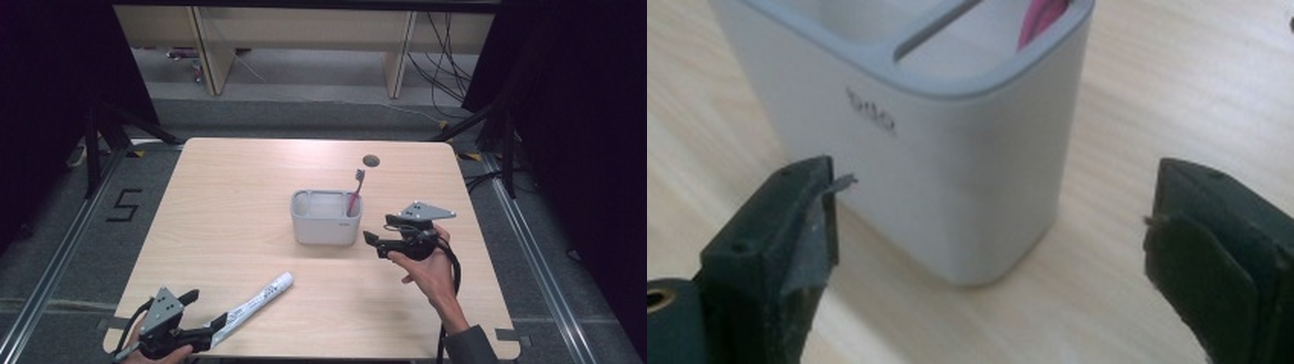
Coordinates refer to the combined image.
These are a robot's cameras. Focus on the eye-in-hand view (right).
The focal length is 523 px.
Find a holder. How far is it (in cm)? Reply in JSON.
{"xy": [906, 130], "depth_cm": 15.4}
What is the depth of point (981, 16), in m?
0.18
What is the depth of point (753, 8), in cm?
17.1
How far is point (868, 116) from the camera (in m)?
0.17
